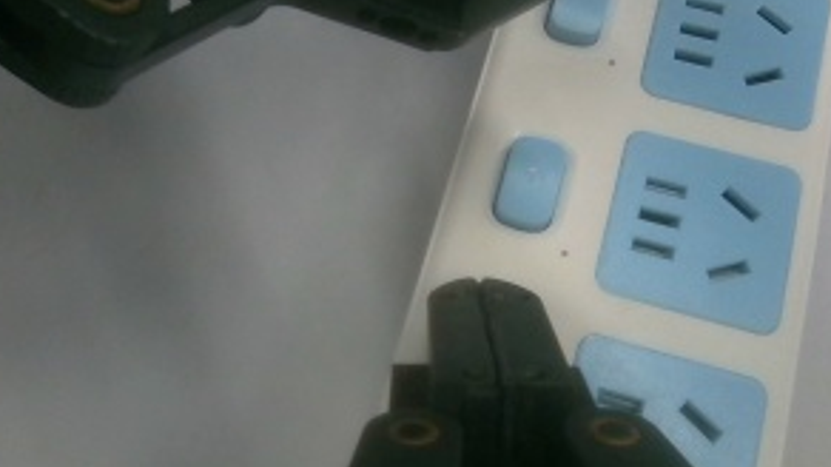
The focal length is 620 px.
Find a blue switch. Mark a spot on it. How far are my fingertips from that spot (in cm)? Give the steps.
Where the fingertips would meet: pixel (471, 326), depth: about 11.2 cm
Blue switch: pixel (536, 166), depth: about 11.8 cm
Forward = object depth - fingertip depth = 11.8 - 11.2 = 0.6 cm
Right of the fingertips: about 1.3 cm
Down from the fingertips: about -3.0 cm
Distance = sqrt(forward^2 + right^2 + down^2) = sqrt(0.6^2 + 1.3^2 + (-3.0)^2) = 3.3 cm
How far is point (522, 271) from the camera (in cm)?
11.5
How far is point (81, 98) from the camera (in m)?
0.067
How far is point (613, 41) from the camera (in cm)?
12.6
